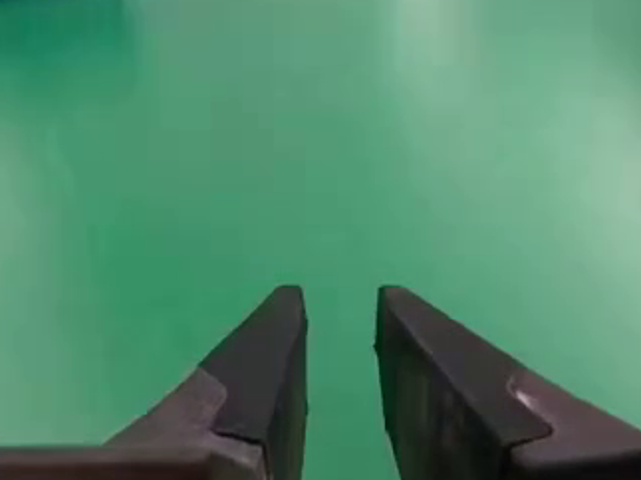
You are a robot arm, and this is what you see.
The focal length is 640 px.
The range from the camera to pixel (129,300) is 8.2 inches.
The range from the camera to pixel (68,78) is 10.7 inches.
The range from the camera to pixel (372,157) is 10.3 inches.
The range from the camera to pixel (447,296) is 8.8 inches.
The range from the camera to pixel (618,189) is 10.4 inches.
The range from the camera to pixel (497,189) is 10.1 inches.
